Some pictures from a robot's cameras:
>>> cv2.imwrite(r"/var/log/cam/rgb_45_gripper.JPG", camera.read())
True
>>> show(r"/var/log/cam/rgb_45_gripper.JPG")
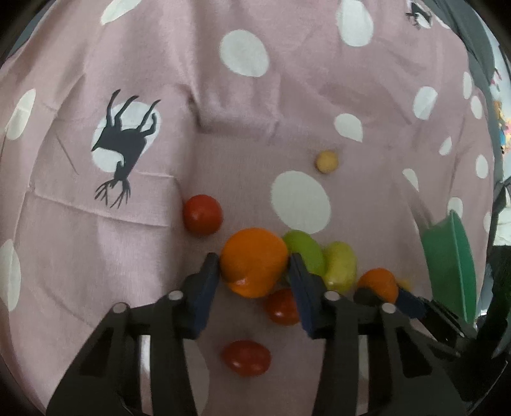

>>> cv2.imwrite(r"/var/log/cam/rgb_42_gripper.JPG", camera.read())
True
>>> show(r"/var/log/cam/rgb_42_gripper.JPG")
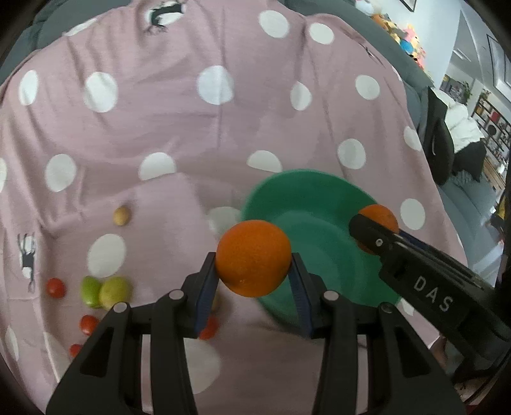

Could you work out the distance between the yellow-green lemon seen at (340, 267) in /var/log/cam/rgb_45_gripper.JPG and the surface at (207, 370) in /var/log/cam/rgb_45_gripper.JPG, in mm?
~120mm
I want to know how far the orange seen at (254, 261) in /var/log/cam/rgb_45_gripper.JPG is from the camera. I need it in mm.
~99mm
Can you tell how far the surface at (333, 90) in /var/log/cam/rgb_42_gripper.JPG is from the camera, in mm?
~366mm
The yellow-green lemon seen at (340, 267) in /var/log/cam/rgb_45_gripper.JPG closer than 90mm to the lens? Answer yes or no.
no
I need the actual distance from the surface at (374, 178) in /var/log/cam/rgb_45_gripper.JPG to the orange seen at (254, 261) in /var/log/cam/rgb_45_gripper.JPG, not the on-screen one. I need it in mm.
~224mm
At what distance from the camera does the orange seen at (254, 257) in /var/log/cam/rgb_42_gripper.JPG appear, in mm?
~98mm
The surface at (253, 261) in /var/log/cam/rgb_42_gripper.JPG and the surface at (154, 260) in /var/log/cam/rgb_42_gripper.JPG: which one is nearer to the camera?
the surface at (253, 261) in /var/log/cam/rgb_42_gripper.JPG
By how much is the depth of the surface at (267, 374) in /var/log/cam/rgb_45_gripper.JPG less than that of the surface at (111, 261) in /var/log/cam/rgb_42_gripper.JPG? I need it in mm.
102mm
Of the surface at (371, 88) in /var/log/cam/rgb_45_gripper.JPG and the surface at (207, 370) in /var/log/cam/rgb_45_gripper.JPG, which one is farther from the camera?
the surface at (371, 88) in /var/log/cam/rgb_45_gripper.JPG
